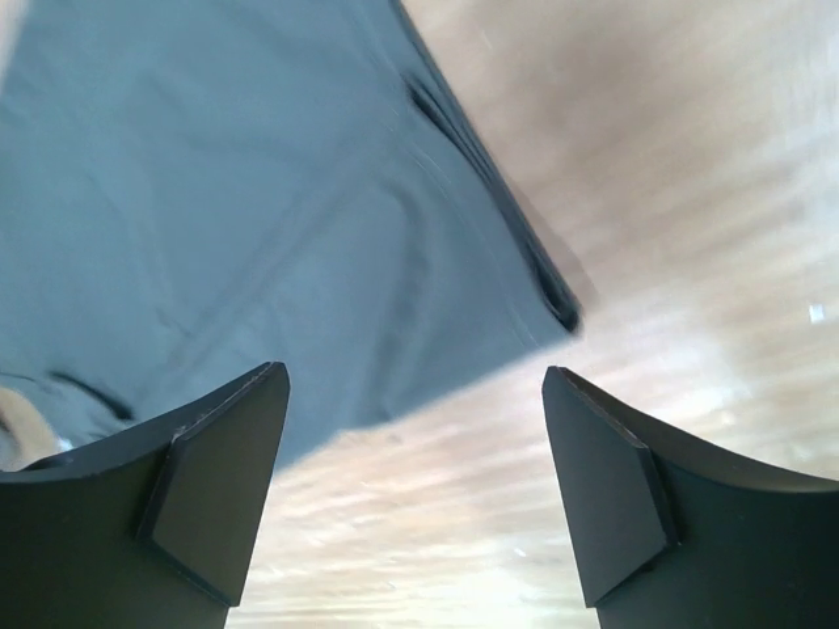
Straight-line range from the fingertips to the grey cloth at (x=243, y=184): 18.1 cm.
